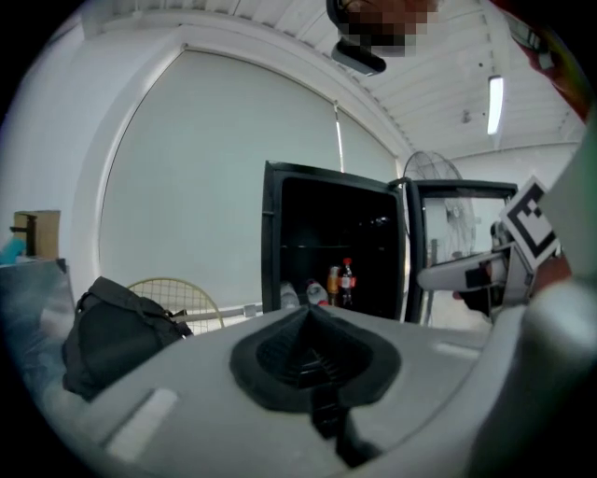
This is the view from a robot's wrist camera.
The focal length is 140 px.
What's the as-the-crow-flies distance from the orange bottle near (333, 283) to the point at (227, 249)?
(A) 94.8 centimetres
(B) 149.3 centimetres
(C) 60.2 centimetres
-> (C) 60.2 centimetres
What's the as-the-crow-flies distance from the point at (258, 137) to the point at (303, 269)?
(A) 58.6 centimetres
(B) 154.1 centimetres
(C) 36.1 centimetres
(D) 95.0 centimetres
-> (D) 95.0 centimetres
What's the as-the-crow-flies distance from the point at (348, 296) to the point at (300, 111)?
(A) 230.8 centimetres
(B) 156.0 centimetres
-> (B) 156.0 centimetres
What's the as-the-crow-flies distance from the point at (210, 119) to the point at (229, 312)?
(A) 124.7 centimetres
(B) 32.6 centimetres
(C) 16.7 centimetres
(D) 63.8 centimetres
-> (A) 124.7 centimetres
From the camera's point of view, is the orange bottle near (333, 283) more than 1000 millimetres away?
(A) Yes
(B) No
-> (B) No
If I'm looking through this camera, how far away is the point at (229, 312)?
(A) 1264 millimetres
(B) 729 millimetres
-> (B) 729 millimetres
